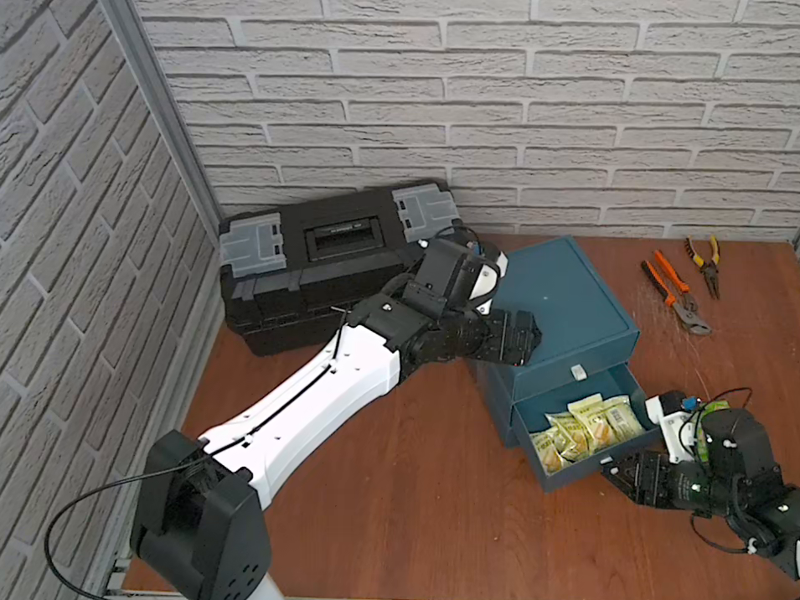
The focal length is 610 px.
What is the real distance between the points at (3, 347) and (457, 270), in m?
0.532
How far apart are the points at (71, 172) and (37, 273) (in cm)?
15.1
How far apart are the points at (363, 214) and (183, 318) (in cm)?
41.6
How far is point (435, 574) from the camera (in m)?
0.833
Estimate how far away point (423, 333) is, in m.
0.591
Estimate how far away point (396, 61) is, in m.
0.979
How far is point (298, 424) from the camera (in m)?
0.490
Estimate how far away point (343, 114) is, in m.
1.052
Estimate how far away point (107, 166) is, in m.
0.890
